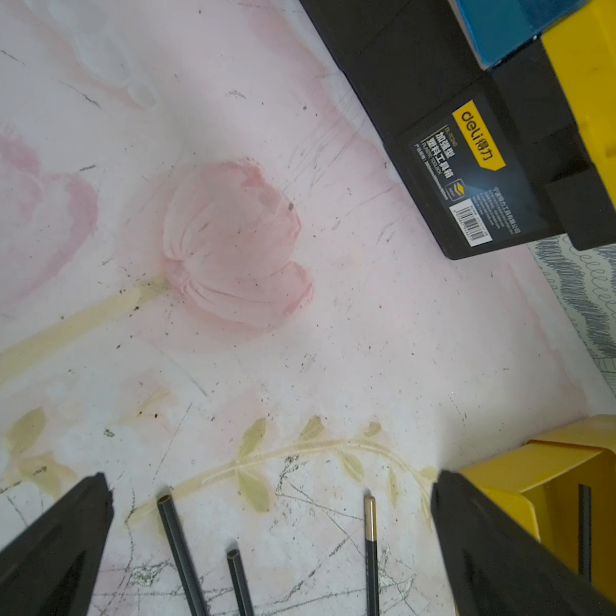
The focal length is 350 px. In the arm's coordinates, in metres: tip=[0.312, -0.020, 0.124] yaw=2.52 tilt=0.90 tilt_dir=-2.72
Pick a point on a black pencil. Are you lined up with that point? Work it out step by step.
Black pencil: pixel (164, 503)
Going straight down, the gripper lands at: (164, 453)
Offset right in the image ≈ 0.001 m
Offset up in the image ≈ -0.022 m
Image right, in the arm's axes = (cos(yaw), sin(yaw)) = (cos(2.52), sin(2.52)) = (-0.813, 0.582)
Image up, in the arm's axes = (-sin(yaw), cos(yaw)) = (-0.582, -0.813)
Move = offset right × image right + offset up × image up = 0.001 × (-0.813, 0.582) + (-0.022) × (-0.582, -0.813) = (0.012, 0.018) m
New position = tip + move = (0.312, -0.020) + (0.012, 0.018) = (0.324, -0.002) m
Distance to move = √(0.012² + 0.018²) = 0.022 m
Lined up (within 0.02 m)? 0.022 ≥ 0.02, so no
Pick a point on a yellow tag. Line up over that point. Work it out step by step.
Yellow tag: pixel (469, 118)
Going straight down, the gripper lands at: (164, 453)
Offset right in the image ≈ 0.187 m
Offset up in the image ≈ 0.220 m
Image right, in the arm's axes = (cos(yaw), sin(yaw)) = (cos(2.52), sin(2.52)) = (-0.813, 0.582)
Image up, in the arm's axes = (-sin(yaw), cos(yaw)) = (-0.582, -0.813)
Move = offset right × image right + offset up × image up = 0.187 × (-0.813, 0.582) + 0.220 × (-0.582, -0.813) = (-0.280, -0.070) m
New position = tip + move = (0.312, -0.020) + (-0.280, -0.070) = (0.032, -0.090) m
Distance to move = √((-0.280)² + (-0.070)²) = 0.289 m
Lined up already (within 0.02 m)? 0.289 ≥ 0.02, so no
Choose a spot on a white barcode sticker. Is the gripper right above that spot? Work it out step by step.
White barcode sticker: pixel (465, 212)
Going straight down, the gripper lands at: (164, 453)
Offset right in the image ≈ 0.236 m
Offset up in the image ≈ 0.176 m
Image right, in the arm's axes = (cos(yaw), sin(yaw)) = (cos(2.52), sin(2.52)) = (-0.813, 0.582)
Image up, in the arm's axes = (-sin(yaw), cos(yaw)) = (-0.582, -0.813)
Move = offset right × image right + offset up × image up = 0.236 × (-0.813, 0.582) + 0.176 × (-0.582, -0.813) = (-0.294, -0.006) m
New position = tip + move = (0.312, -0.020) + (-0.294, -0.006) = (0.018, -0.026) m
Distance to move = √((-0.294)² + (-0.006)²) = 0.294 m
Lined up (within 0.02 m)? 0.294 ≥ 0.02, so no
